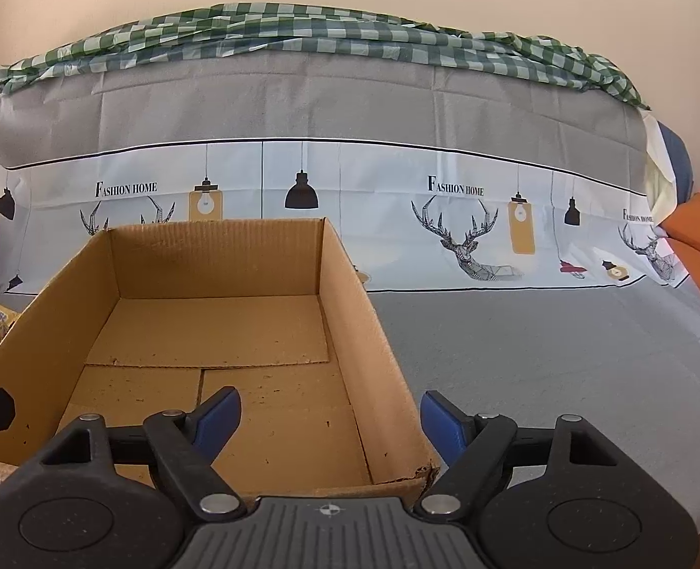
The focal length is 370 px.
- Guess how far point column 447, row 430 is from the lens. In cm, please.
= 10.5
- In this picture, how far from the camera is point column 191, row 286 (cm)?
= 43.7
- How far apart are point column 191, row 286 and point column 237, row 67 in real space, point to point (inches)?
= 16.2
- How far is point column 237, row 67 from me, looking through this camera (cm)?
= 56.7
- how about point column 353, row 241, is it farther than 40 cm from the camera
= Yes
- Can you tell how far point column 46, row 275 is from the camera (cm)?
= 49.7
